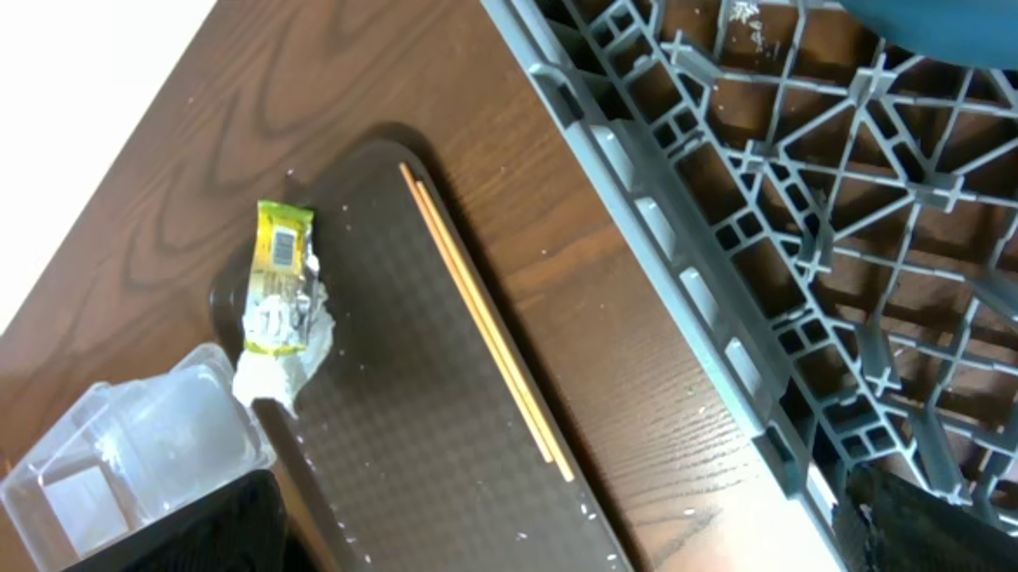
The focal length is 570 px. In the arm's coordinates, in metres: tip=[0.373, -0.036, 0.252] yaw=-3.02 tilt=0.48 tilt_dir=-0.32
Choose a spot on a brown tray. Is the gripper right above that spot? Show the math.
Brown tray: at (474, 541)
Going straight down, the gripper lands at: (746, 284)
Error right in the picture ≈ -0.199 m
Error up in the picture ≈ -0.236 m
Picture right, in the arm's axes = (cos(yaw), sin(yaw)) = (cos(-3.02), sin(-3.02)) = (-0.993, -0.121)
Picture up, in the arm's axes = (-sin(yaw), cos(yaw)) = (0.121, -0.993)
Move = error right × picture right + error up × picture up = -0.199 × (-0.993, -0.121) + (-0.236) × (0.121, -0.993) = (0.169, 0.258) m
Target = tip + move = (0.373, -0.036) + (0.169, 0.258) = (0.542, 0.222) m
Distance to move = √(0.169² + 0.258²) = 0.308 m
Lined up (within 0.02 m)? 0.308 ≥ 0.02, so no
